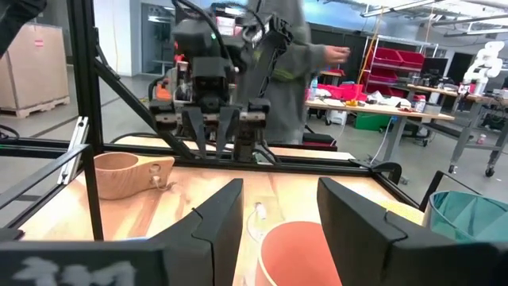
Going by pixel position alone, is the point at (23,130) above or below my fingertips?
The point at (23,130) appears above the fingertips in the image.
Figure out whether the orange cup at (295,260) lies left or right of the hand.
It's right for the orange cup at (295,260).
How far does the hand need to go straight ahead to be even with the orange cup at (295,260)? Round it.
That'd be 5 centimeters.
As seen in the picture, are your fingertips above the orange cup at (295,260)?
Yes.
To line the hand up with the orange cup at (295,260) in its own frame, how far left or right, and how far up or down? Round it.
Move 2 centimeters right and 9 centimeters down.
